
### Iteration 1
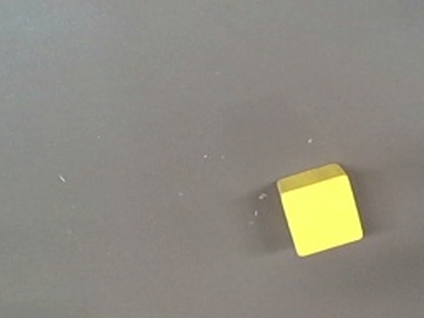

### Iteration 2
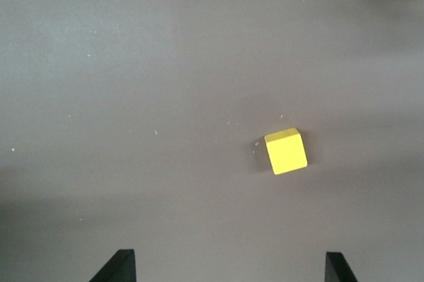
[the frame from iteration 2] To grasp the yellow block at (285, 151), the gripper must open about 0.05 metres.
